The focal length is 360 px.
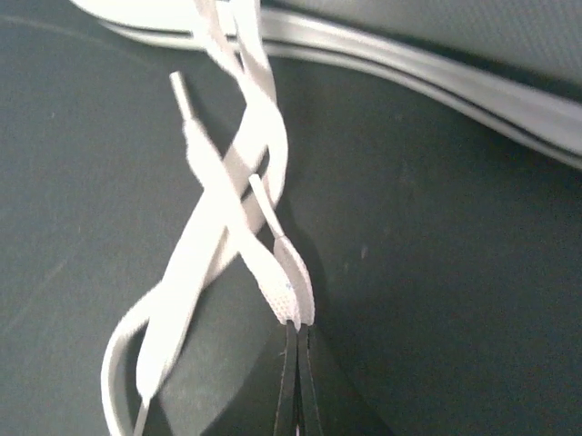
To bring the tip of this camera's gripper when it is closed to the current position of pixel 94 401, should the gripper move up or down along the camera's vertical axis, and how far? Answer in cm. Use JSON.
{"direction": "down", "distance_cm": 2.1}

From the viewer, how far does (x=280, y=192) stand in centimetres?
10.0

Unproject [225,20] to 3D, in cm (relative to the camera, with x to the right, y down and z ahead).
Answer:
(-1.7, -5.5, 9.7)

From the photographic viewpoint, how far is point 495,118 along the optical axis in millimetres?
92

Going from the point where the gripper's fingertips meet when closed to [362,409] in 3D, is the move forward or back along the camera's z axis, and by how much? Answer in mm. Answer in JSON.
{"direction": "back", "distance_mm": 40}

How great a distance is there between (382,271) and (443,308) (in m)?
0.02

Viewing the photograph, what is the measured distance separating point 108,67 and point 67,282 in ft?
0.23

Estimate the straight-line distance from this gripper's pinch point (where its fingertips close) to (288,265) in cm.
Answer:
2.1

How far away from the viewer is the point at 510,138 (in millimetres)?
95

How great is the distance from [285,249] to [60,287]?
7.2cm

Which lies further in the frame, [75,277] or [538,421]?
[75,277]

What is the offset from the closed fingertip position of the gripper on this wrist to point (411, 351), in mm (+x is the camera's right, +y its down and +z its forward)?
(30, 2, -1)

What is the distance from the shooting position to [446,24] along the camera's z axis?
0.230ft

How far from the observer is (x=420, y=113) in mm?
100

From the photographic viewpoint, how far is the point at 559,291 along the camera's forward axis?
9.1 centimetres

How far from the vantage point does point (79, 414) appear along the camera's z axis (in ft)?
0.34

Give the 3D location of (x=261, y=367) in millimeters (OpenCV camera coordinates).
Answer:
(-5, 29, 70)

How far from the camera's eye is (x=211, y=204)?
0.332ft

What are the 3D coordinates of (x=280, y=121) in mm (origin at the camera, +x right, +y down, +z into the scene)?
(-2, -26, 95)

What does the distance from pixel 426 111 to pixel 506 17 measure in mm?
37

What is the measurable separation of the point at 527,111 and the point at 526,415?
7.5 centimetres

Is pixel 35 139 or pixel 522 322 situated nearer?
pixel 522 322

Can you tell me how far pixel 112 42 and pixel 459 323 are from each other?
13.6 centimetres

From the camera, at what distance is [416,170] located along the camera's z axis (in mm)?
99
